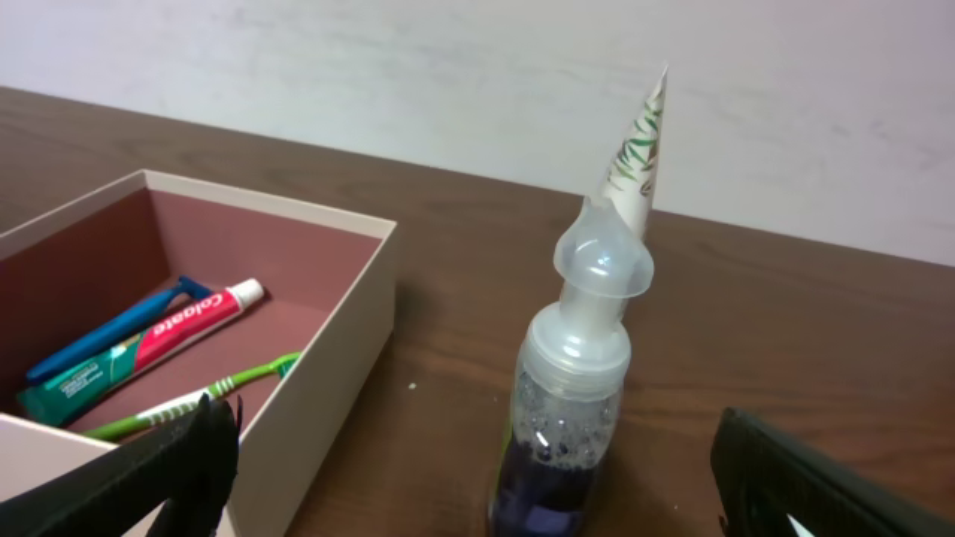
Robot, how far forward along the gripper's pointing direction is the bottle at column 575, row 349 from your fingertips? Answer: 72 mm
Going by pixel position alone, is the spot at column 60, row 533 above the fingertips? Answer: No
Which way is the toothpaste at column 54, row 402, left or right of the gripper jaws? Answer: Left
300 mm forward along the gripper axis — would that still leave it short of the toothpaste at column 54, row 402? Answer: No
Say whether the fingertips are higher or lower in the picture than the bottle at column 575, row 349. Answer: Lower
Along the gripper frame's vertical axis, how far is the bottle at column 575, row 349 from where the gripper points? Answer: Down 27 mm
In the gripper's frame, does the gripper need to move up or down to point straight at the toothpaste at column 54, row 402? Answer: Down
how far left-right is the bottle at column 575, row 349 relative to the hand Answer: Right 36 mm
